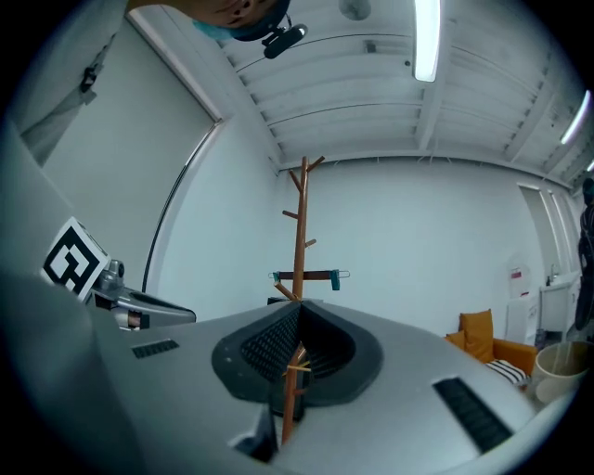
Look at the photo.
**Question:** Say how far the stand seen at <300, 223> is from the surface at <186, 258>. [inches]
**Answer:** Straight line: 30.5 in.

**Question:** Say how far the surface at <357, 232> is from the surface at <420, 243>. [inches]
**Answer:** Straight line: 26.3 in.

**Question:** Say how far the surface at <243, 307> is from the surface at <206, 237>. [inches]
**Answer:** Straight line: 29.7 in.

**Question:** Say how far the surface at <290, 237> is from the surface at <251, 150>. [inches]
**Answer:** Straight line: 43.3 in.

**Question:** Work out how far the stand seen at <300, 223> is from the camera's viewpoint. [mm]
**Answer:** Looks like 490 mm.

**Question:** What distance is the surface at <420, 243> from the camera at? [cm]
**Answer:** Estimated at 114.1 cm.

